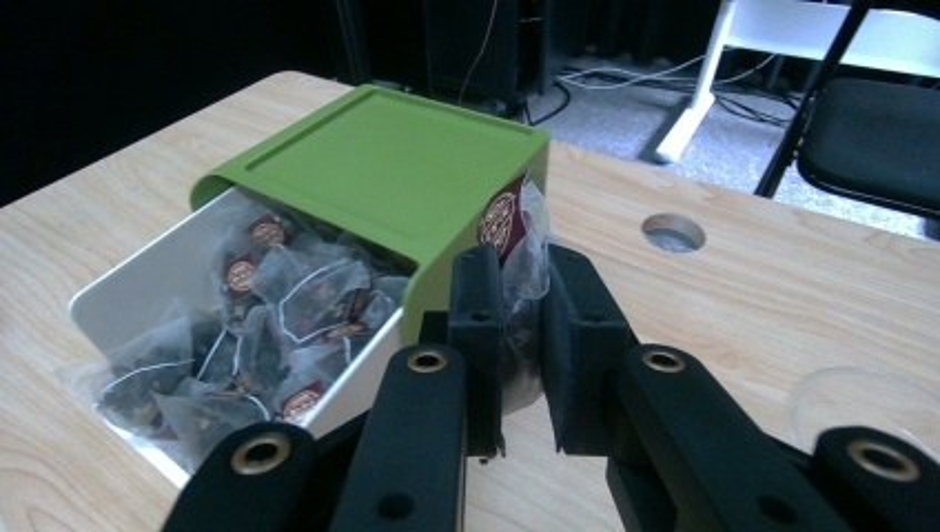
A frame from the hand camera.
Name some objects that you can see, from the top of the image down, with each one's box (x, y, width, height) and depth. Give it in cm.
- black chair: [754, 0, 186, 219]; 77.1 cm
- clear plastic cup: [787, 366, 153, 97]; 28.4 cm

